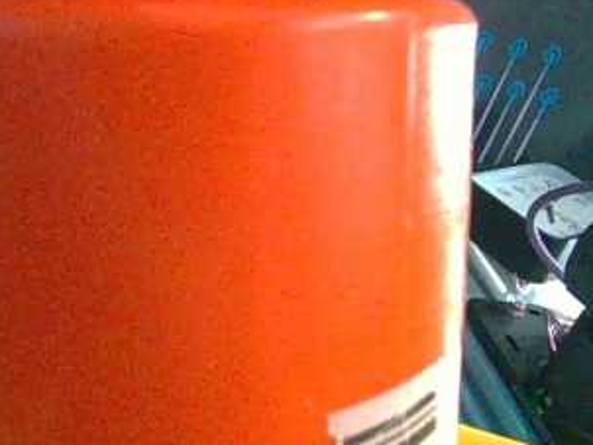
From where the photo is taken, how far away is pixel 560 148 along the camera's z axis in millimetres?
795

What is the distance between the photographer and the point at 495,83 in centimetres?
73.1

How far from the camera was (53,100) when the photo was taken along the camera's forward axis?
46 millimetres

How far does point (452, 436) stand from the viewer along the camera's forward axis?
0.067m

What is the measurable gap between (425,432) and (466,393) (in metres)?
0.466

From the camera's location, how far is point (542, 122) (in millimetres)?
770

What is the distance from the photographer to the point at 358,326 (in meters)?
0.056

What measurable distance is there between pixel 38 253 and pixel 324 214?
0.064ft

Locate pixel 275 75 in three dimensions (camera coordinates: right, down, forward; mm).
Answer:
(-1, -9, 49)

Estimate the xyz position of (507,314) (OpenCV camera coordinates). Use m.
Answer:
(0.145, 0.064, 0.572)

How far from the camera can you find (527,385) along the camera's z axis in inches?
19.89

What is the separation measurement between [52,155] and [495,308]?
0.550 m

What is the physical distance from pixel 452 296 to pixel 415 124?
1.6 centimetres

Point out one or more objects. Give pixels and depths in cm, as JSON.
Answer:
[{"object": "orange bottle", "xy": [152, 255], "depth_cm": 4.9}]

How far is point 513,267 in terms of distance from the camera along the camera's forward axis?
0.625 m
